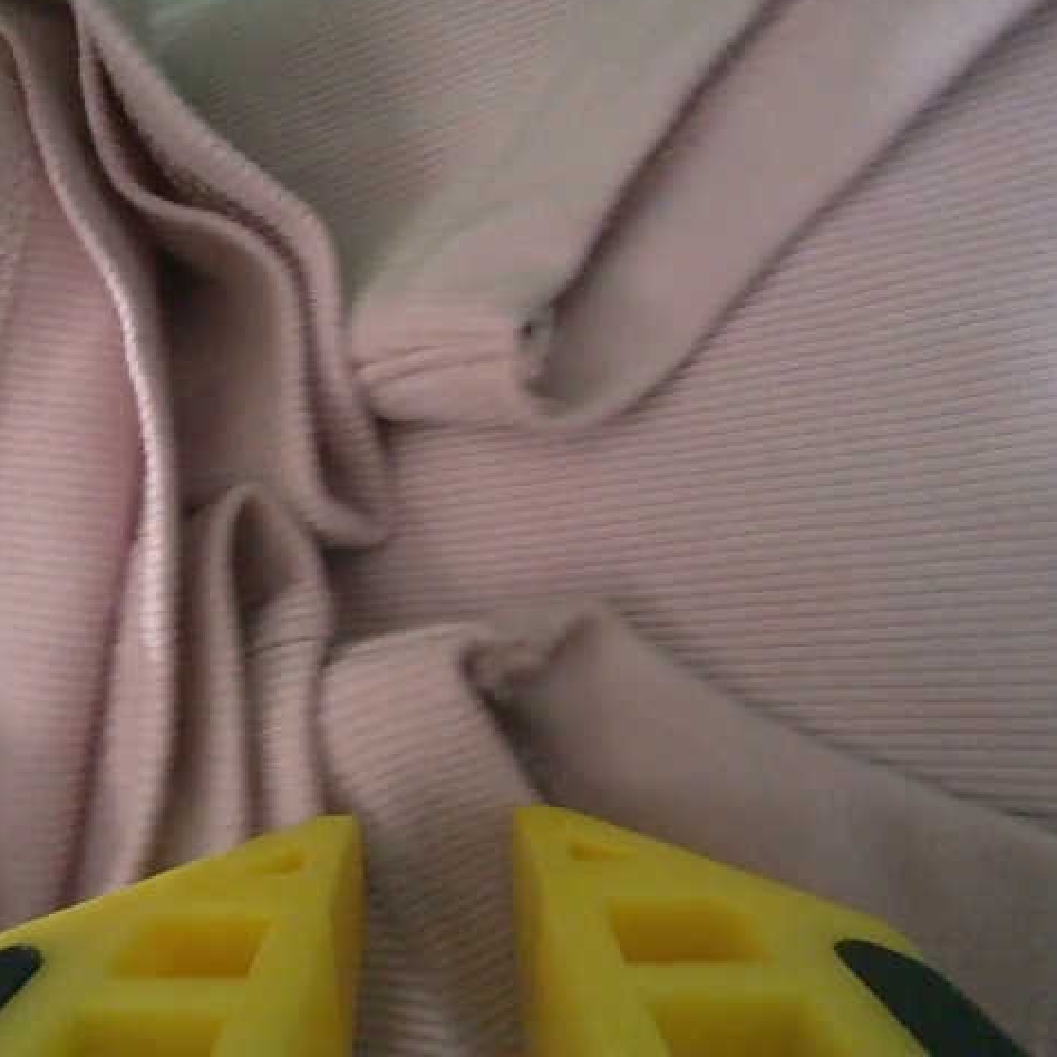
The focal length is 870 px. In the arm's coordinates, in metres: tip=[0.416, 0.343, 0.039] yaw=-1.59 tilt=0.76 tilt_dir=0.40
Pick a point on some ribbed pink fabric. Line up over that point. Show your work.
Ribbed pink fabric: at (63, 297)
Going straight down, the gripper lands at: (442, 850)
Error right in the image: about -0.043 m
Error up in the image: about 0.067 m
Image right, in the arm's axes = (cos(yaw), sin(yaw)) = (cos(-1.59), sin(-1.59)) = (-0.019, -1.000)
Image up, in the arm's axes = (-sin(yaw), cos(yaw)) = (1.000, -0.019)
Move = error right * image right + error up * image up = -0.043 * (-0.019, -1.000) + 0.067 * (1.000, -0.019) = (0.068, 0.042) m
Goal = tip + move = (0.416, 0.343) + (0.068, 0.042) = (0.484, 0.385) m
Length of the move = sqrt(0.068^2 + 0.042^2) = 0.080 m
Lined up to begin with (within 0.02 m)? 0.080 >= 0.02, so no
